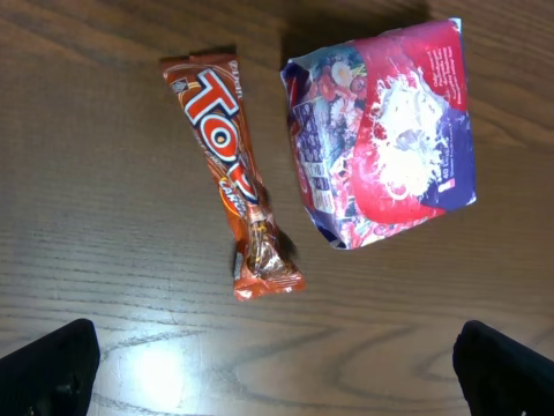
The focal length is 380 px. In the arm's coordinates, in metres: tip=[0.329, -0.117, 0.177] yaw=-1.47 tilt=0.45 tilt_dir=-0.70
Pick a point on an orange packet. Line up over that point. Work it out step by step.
Orange packet: pixel (201, 76)
Going straight down, the gripper lands at: (190, 217)
Gap right in the image: about 0.005 m
Gap up in the image: about 0.094 m
Image right, in the arm's axes = (cos(yaw), sin(yaw)) = (cos(-1.47), sin(-1.47)) = (0.101, -0.995)
Image up, in the arm's axes = (-sin(yaw), cos(yaw)) = (0.995, 0.101)
Move = gap right * image right + gap up * image up = 0.005 * (0.101, -0.995) + 0.094 * (0.995, 0.101) = (0.094, 0.005) m
New position = tip + move = (0.329, -0.117) + (0.094, 0.005) = (0.423, -0.112) m
Length of the move = sqrt(0.094^2 + 0.005^2) = 0.094 m
Lined up already (within 0.02 m)? 0.094 >= 0.02, so no
